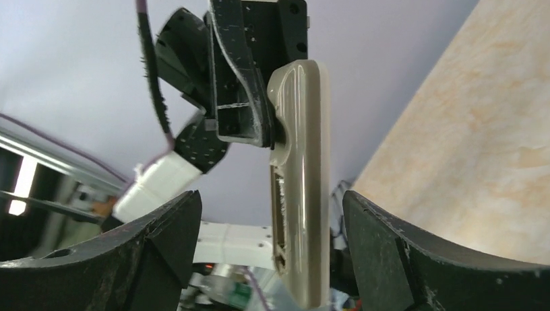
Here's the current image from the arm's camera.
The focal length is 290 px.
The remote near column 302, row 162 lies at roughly 13.9cm from the camera.
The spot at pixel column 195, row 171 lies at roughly 36.5cm from the camera.
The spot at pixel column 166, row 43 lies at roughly 28.5cm from the camera.
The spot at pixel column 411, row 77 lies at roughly 66.8cm from the camera.
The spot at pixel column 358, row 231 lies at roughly 12.2cm from the camera.
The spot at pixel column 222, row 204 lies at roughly 79.7cm from the camera.
